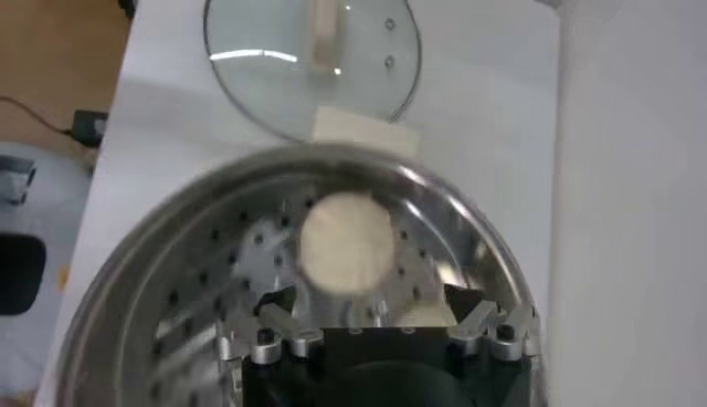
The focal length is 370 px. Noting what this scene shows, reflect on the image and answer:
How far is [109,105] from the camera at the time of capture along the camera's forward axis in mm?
1085

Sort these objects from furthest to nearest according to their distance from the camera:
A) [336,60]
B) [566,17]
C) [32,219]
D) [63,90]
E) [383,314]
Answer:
[63,90] > [32,219] > [566,17] > [336,60] > [383,314]

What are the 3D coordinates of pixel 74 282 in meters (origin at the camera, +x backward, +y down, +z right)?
(-0.385, 0.077, -0.301)

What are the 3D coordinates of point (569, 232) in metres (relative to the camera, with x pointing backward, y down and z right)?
(-0.520, 0.032, 0.307)

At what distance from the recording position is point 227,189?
0.245m

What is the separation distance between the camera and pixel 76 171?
0.851 meters

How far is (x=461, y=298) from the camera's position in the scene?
0.676ft

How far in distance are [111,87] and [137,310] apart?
1.117 meters

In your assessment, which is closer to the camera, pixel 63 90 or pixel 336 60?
pixel 336 60

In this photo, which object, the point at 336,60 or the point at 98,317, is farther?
the point at 336,60

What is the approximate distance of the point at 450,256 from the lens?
297mm

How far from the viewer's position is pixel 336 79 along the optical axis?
18.71 inches

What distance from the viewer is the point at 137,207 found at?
1.342 ft

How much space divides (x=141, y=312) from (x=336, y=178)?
0.169 m

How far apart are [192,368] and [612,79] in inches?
23.51

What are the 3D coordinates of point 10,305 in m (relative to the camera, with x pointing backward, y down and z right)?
(-0.760, 0.201, -0.729)

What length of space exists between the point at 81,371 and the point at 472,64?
1.807 feet

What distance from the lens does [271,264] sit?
0.941 feet

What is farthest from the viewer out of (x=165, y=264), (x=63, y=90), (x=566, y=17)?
(x=63, y=90)

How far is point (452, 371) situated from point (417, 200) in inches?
5.86

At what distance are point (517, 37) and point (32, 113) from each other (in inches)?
50.14

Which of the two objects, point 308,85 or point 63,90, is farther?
point 63,90

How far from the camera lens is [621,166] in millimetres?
462
